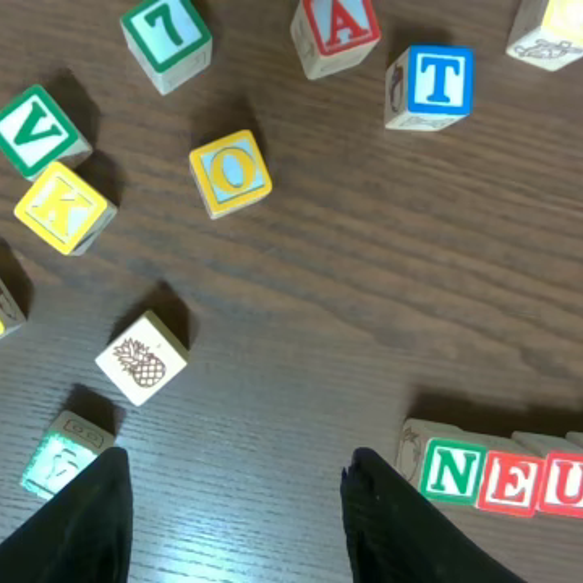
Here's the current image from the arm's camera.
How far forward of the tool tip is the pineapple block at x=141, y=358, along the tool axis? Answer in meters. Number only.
0.126
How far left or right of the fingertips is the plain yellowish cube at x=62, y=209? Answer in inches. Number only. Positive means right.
-2.9
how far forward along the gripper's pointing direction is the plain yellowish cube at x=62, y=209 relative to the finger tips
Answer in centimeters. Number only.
14.9
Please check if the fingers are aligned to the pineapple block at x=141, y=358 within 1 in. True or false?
false
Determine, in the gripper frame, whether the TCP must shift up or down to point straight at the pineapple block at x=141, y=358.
down
